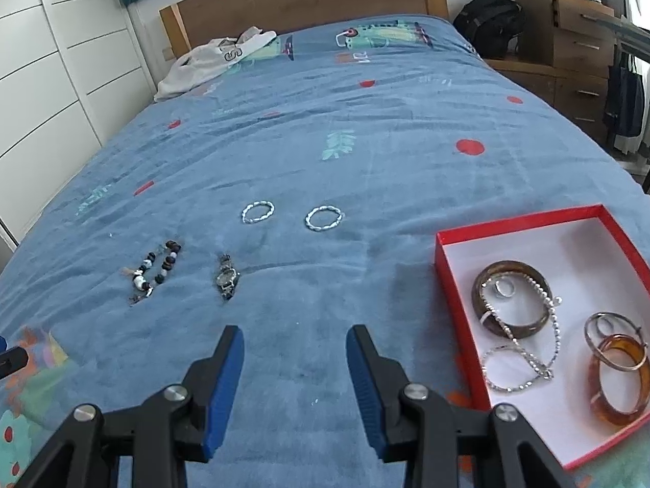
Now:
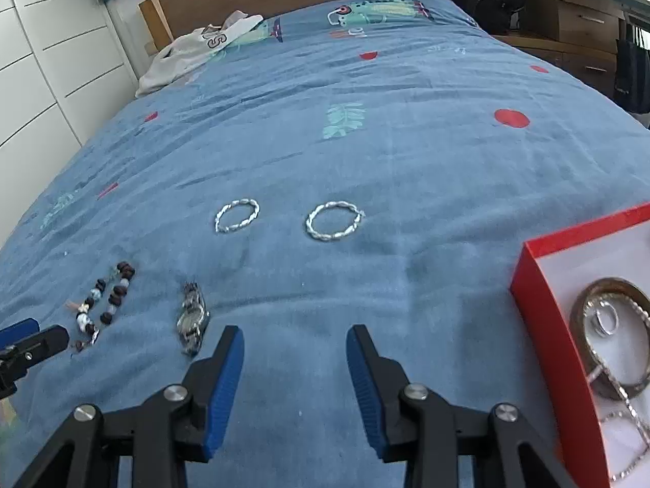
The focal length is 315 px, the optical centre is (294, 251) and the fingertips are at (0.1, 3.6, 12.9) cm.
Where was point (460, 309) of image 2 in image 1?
[395, 272]
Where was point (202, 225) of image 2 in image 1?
[233, 217]
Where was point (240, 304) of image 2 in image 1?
[261, 268]
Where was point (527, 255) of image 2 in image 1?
[438, 242]
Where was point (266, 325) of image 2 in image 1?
[278, 279]
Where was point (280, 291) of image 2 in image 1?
[287, 260]
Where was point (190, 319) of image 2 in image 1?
[226, 277]
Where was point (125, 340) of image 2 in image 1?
[177, 291]
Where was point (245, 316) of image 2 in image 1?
[264, 274]
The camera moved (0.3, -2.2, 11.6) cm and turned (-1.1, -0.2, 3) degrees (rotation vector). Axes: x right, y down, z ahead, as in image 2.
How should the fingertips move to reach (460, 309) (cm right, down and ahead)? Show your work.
In image 1: (395, 272)
Lens distortion: too large to triangulate
Depth ≈ 14.7 cm
Right of the camera ≈ 8.8 cm
Down from the camera ≈ 3.1 cm
From the fingertips = (right, down, depth) − fingertips = (8.8, 3.1, 14.7) − (0.1, 3.6, 12.9) = (8.7, -0.5, 1.8) cm
Between the fingers? no
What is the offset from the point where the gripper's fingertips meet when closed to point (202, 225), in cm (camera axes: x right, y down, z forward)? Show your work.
In image 1: (233, 217)
Lens distortion: small
Without the rotation = (233, 217) rotated by (1.1, 0.2, -3) degrees = (232, 214)
Shift in x = 232 − 202 = 30 px
Pixels from centre = 232 − 294 = -62 px
Depth = (focal length × move right − pixels from centre × move ahead) / shift = (315 × 0.3 − (-62) × 11.6) / 30 = (94.5 − (-719.2)) / 30 = 813.7 / 30 = 27.1 cm
Right of the camera ≈ -8.2 cm
Down from the camera ≈ -2.4 cm
From the fingertips = (right, down, depth) − fingertips = (-8.2, -2.4, 27.1) − (0.1, 3.6, 12.9) = (-8.3, -6.0, 14.2) cm
Between the fingers? no
